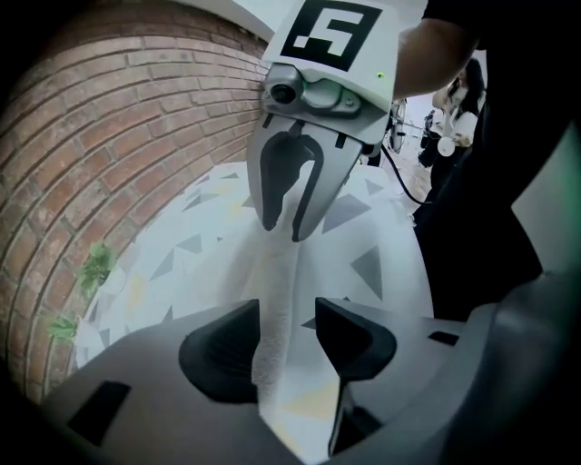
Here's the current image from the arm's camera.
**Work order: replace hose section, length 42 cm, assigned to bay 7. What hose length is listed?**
42 cm

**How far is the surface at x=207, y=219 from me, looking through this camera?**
10.3 inches, roughly.

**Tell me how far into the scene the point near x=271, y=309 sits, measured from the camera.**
5.5 inches, roughly.

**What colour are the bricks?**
Reddish brown

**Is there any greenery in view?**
Yes, there are some green leaves on the left, by the wall.

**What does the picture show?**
A wide-angle view from a gripper shows a long, pale object between its dark-tipped jaws, with a second gripper bearing a square black-and-white marker ahead, over a surface with a triangle pattern beside a brick wall.

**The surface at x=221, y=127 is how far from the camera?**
17.9 inches.

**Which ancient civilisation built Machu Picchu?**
The Inca

